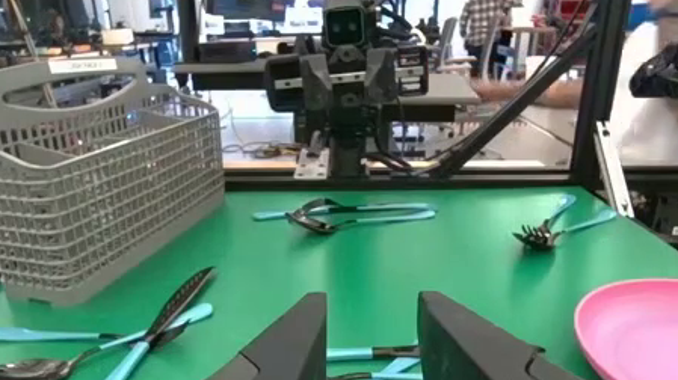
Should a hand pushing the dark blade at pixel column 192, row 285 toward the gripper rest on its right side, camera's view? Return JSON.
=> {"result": "no"}
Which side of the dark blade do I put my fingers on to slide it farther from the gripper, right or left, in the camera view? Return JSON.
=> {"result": "right"}
